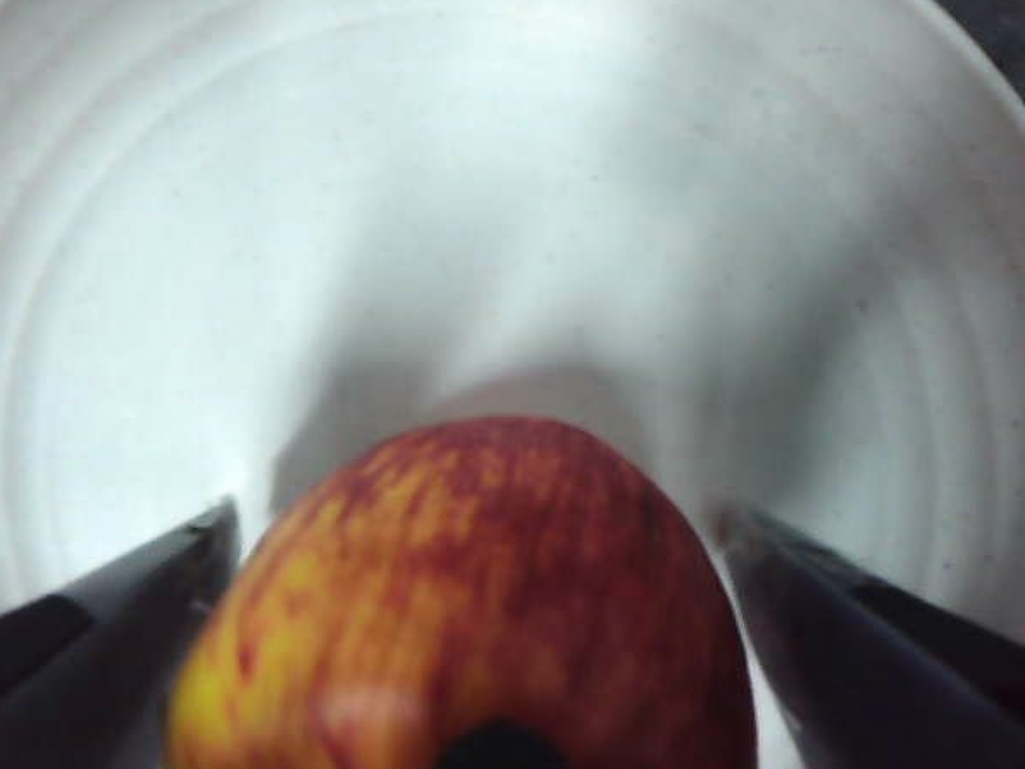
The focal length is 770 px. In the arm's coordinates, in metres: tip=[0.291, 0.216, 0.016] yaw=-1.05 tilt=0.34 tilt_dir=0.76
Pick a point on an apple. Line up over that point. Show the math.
Apple: pixel (474, 600)
Where the gripper would land: (486, 523)
Error right in the image ≈ 0.002 m
Error up in the image ≈ 0.006 m (measured parallel to the ground, though from here the point appears below the landing spot)
Image right, in the arm's axes = (cos(yaw), sin(yaw)) = (cos(-1.05), sin(-1.05)) = (0.498, -0.867)
Image up, in the arm's axes = (-sin(yaw), cos(yaw)) = (0.867, 0.498)
Move = error right × image right + error up × image up = 0.002 × (0.498, -0.867) + 0.006 × (0.867, 0.498) = (0.006, 0.001) m
Target = tip + move = (0.291, 0.216) + (0.006, 0.001) = (0.297, 0.217) m
Distance to move = √(0.006² + 0.001²) = 0.006 m
Already lined up (within 0.02 m)? 0.006 < 0.02, so yes
